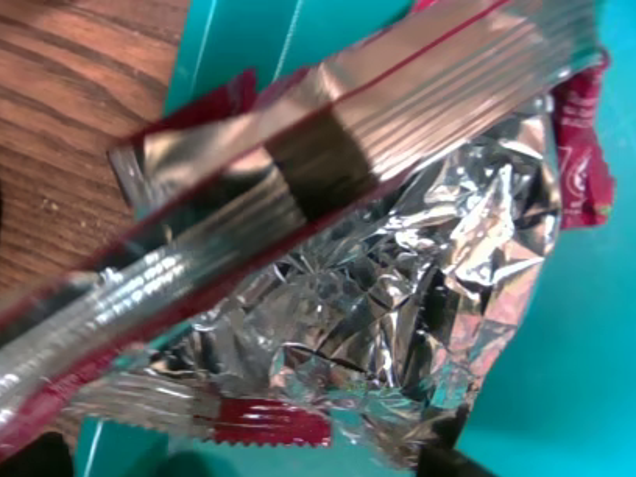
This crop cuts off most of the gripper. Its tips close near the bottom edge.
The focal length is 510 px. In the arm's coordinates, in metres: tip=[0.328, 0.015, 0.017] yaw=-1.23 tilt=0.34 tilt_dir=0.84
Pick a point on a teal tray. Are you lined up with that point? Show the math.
Teal tray: at (605, 427)
Where the gripper would land: (256, 413)
Gap right in the image ≈ 0.073 m
Gap up in the image ≈ 0.004 m
Image right, in the arm's axes = (cos(yaw), sin(yaw)) = (cos(-1.23), sin(-1.23)) = (0.334, -0.942)
Image up, in the arm's axes = (-sin(yaw), cos(yaw)) = (0.942, 0.334)
Move = gap right × image right + gap up × image up = 0.073 × (0.334, -0.942) + 0.004 × (0.942, 0.334) = (0.028, -0.067) m
Target = tip + move = (0.328, 0.015) + (0.028, -0.067) = (0.356, -0.052) m
Length of the move = √(0.028² + (-0.067)²) = 0.073 m
Lined up (within 0.02 m)? 0.073 ≥ 0.02, so no
